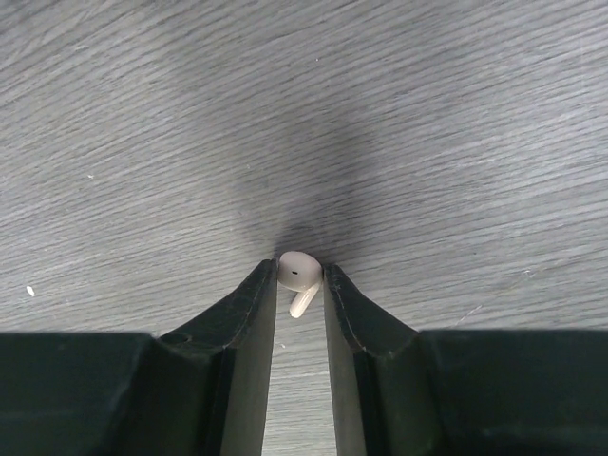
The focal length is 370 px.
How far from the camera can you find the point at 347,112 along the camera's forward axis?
125 millimetres

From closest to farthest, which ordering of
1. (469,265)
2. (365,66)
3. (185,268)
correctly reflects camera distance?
(365,66) → (469,265) → (185,268)

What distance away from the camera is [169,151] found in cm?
14.3

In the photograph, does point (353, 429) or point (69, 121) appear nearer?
point (353, 429)

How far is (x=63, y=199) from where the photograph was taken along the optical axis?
0.531 feet

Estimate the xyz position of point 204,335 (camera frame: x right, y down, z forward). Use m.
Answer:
(-0.020, 0.022, 0.075)

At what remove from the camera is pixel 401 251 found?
14.1 cm

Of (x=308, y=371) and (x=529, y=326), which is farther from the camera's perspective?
(x=308, y=371)

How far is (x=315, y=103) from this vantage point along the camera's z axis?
0.413 ft

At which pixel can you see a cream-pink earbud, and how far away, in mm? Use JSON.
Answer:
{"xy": [299, 272], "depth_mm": 147}

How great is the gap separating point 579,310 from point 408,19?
12.0 cm

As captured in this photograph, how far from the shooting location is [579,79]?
0.357 ft

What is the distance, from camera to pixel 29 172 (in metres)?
0.159

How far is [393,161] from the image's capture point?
129 millimetres

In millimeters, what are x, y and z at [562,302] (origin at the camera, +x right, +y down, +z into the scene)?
(96, 28, 137)

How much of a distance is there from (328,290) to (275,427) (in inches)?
4.75

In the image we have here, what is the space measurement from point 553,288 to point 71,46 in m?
0.197

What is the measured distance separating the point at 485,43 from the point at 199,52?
9.1 cm
